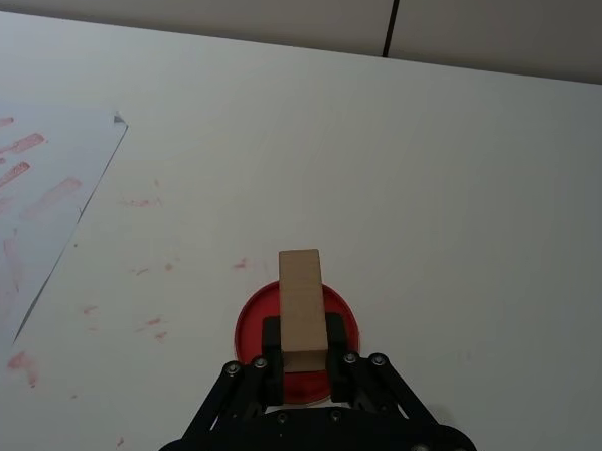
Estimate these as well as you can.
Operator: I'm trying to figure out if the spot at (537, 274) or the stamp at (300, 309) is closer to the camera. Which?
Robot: stamp at (300, 309)
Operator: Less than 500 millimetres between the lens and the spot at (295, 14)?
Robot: Yes.
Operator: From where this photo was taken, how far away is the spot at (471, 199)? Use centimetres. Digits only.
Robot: 26.7
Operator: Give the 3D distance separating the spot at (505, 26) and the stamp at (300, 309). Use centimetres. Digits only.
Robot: 28.6
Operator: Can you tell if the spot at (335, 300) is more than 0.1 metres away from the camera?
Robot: Yes.
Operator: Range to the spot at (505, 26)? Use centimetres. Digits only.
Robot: 30.7
